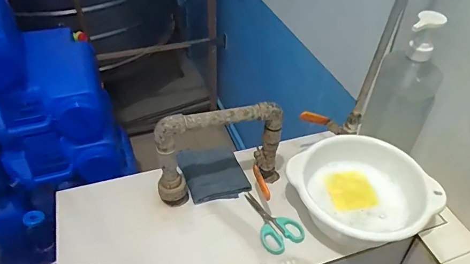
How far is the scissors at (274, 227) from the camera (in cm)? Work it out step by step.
Edge pixels: (244, 195), (304, 234)
True span across the line of sight ≈ 11.6 cm
Span in pixels = √((304 - 244)² + (234 - 195)²) = 72 px
Focal length ≈ 370 px
Depth = focal length × true span / span in pixels = 370 × 11.6 / 72 = 59.6 cm
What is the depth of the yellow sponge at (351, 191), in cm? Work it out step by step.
Edge pixels: (327, 191), (375, 192)
True span across the line of sight ≈ 8.0 cm
Span in pixels = √((375 - 327)² + (192 - 191)²) = 48 px
Depth = focal length × true span / span in pixels = 370 × 8.0 / 48 = 61.7 cm
